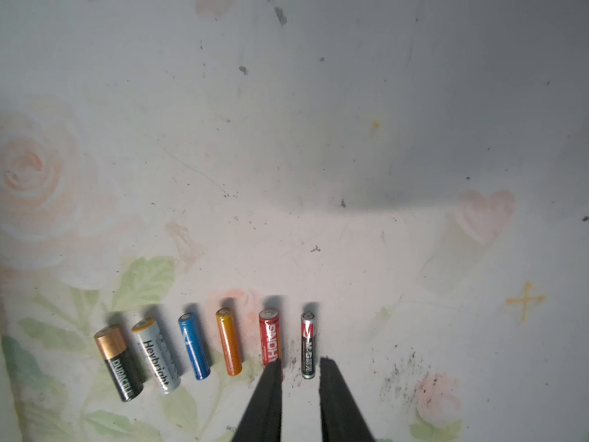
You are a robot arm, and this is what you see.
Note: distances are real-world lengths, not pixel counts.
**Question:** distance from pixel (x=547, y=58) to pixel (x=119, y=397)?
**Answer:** 344mm

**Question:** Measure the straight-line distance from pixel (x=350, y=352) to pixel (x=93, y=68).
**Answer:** 231mm

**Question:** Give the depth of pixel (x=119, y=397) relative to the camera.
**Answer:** 180mm

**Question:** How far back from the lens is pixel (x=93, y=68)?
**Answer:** 142mm

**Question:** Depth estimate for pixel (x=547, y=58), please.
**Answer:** 142mm

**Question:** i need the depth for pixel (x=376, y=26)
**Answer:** 139mm

